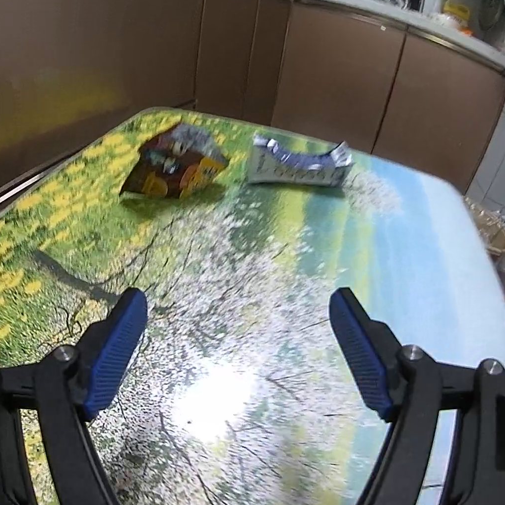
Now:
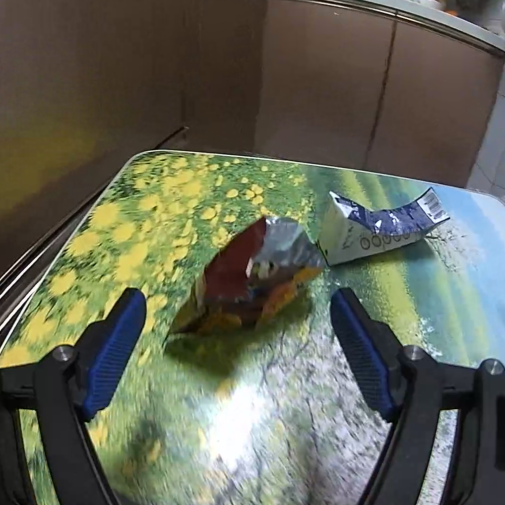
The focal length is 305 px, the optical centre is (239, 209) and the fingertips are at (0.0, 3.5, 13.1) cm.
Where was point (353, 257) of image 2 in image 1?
[265, 179]
